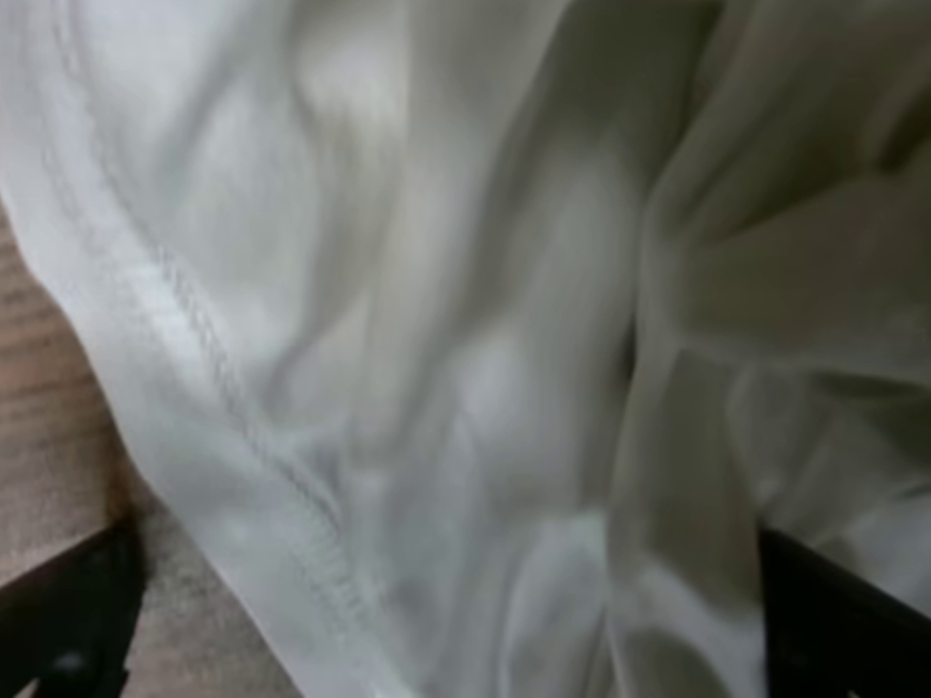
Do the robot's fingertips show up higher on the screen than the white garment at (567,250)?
no
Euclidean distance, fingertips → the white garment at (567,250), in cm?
4.7 centimetres
